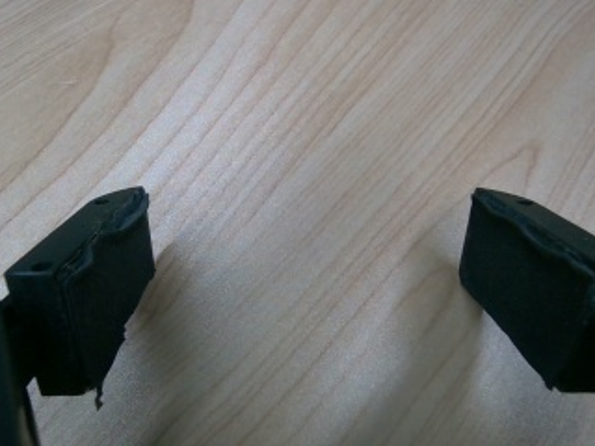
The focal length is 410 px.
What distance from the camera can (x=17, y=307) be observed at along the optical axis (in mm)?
60

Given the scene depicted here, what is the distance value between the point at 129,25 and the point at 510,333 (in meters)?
0.146

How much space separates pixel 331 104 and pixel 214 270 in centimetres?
6.2

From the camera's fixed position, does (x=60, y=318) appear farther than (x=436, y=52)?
No

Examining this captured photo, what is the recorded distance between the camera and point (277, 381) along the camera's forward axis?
0.093 metres

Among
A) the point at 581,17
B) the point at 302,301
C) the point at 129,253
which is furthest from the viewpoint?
the point at 581,17

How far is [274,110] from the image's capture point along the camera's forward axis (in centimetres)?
12.4

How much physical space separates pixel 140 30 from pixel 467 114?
0.111m

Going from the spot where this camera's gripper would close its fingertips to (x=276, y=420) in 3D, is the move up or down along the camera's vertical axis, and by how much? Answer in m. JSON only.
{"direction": "down", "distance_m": 0.042}

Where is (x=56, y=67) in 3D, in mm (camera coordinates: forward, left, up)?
(127, 78, 51)

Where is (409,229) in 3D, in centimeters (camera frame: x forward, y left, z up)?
(11.0, -3.0, -0.2)

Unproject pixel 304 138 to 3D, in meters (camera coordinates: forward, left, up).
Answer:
(0.120, -0.002, 0.025)

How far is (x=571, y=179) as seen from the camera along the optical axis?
0.118 metres

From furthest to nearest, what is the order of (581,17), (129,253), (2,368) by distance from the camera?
1. (581,17)
2. (129,253)
3. (2,368)

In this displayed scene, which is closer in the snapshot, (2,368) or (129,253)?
(2,368)

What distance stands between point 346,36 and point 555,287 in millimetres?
104

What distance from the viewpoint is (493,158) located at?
0.120 m

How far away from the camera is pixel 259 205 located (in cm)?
11.1

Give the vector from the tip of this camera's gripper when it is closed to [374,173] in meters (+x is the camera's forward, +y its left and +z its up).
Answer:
(0.004, -0.017, 0.016)

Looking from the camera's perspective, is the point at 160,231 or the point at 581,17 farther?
the point at 581,17

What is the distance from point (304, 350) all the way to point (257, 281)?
0.80 inches

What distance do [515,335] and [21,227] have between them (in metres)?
0.122

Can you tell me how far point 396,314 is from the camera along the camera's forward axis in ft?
0.330

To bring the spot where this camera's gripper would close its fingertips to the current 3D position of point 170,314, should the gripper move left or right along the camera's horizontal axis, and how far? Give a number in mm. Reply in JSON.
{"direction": "left", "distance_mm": 37}

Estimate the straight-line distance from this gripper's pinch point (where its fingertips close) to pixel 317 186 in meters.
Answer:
0.012

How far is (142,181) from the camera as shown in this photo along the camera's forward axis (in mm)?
113

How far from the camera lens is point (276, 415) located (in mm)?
91
